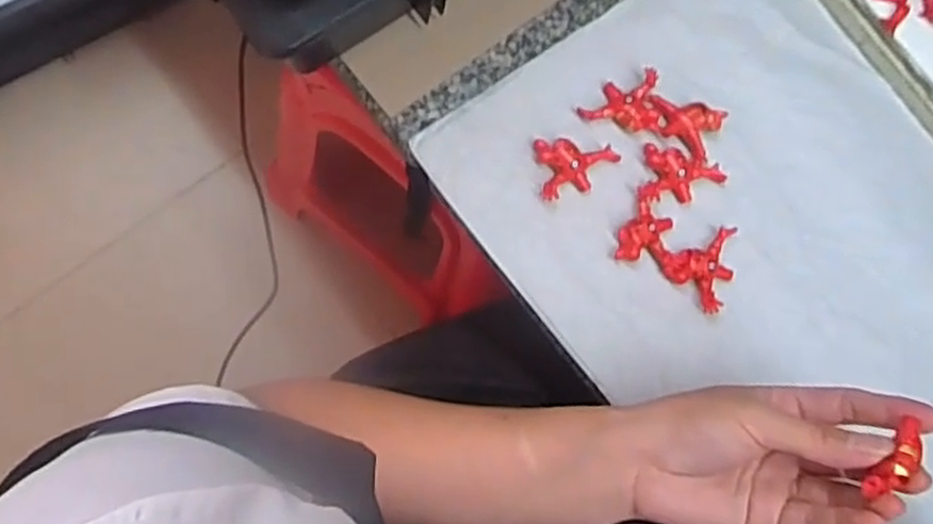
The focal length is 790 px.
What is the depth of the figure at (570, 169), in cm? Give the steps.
Endpoints: (535, 158), (620, 158)
Actual size ≈ 4.7 cm
Size in the image = 620 - 535 = 85 px
Depth = focal length · actual size / size in the image = 790 · 4.7 / 85 = 43.7 cm
